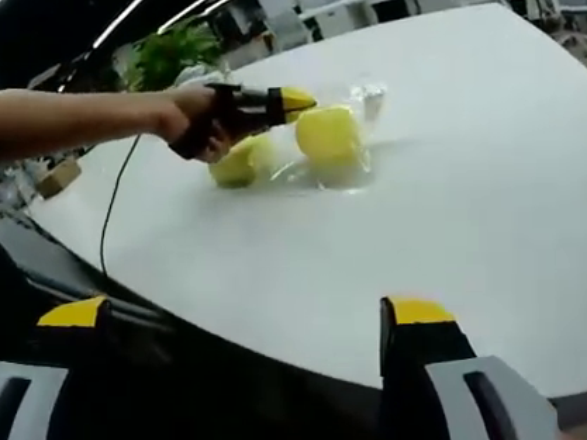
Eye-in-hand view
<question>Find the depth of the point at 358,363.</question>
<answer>Roughly 18 cm.</answer>
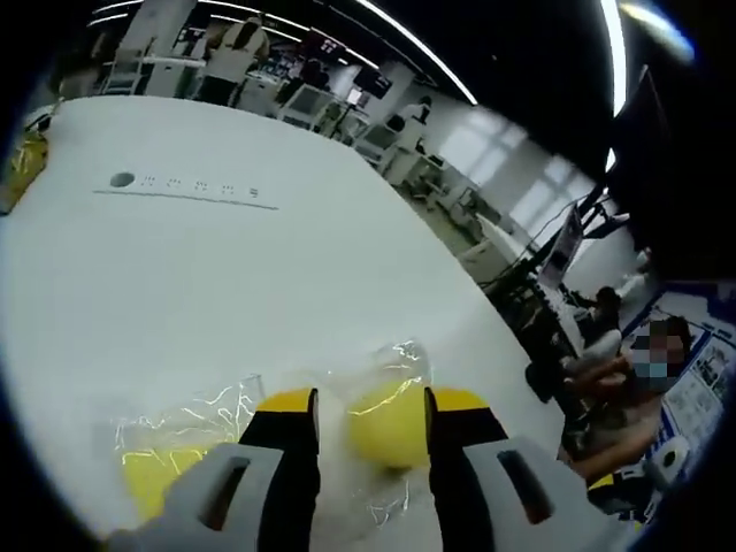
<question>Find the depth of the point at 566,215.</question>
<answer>Roughly 310 cm.</answer>
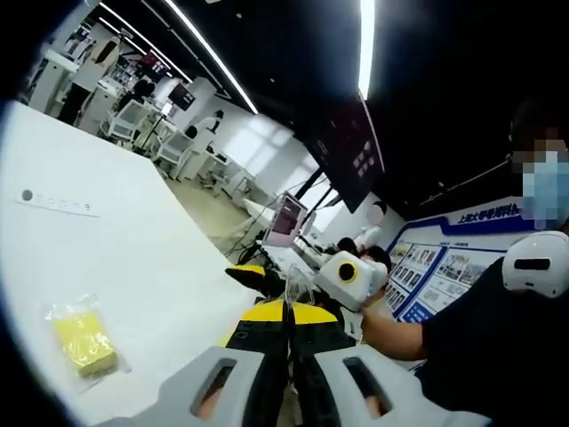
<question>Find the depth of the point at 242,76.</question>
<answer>Roughly 359 cm.</answer>
